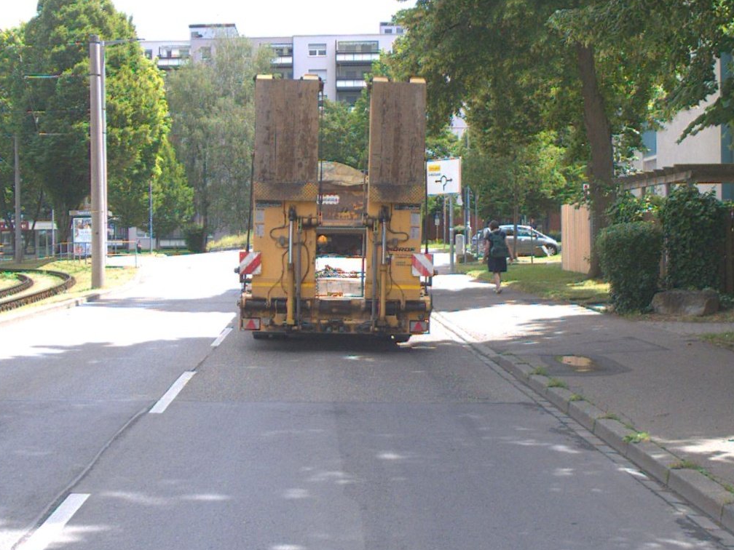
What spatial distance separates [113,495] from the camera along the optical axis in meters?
6.92

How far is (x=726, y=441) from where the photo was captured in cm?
839

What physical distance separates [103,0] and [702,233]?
5247cm

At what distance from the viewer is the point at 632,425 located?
9178 millimetres

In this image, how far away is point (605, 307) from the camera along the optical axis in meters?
21.2

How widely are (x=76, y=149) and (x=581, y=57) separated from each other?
37598 millimetres

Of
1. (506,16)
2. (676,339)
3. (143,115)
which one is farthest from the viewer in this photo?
(143,115)

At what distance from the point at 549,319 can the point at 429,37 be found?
9695 millimetres

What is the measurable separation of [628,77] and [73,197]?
40720mm

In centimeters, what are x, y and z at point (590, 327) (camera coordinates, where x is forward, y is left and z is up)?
(1827, -347, -77)

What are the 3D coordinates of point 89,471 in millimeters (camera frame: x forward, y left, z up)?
(7648, 1797, -1217)

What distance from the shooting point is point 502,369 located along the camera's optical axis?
13993 millimetres

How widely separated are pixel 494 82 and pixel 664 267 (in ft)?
33.4

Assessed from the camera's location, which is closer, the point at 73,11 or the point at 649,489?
the point at 649,489

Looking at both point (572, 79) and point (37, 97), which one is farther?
point (37, 97)

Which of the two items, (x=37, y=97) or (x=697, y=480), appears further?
(x=37, y=97)

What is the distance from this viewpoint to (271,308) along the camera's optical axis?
15124 millimetres

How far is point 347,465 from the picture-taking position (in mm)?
7948

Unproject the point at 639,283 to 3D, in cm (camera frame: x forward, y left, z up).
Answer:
(1999, -462, -14)

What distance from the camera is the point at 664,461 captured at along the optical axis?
26.2 ft

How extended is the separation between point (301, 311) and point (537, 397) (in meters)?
4.43

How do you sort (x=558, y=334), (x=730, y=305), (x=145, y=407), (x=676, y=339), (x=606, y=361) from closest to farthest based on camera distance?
1. (x=145, y=407)
2. (x=606, y=361)
3. (x=676, y=339)
4. (x=558, y=334)
5. (x=730, y=305)

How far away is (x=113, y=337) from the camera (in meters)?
17.3
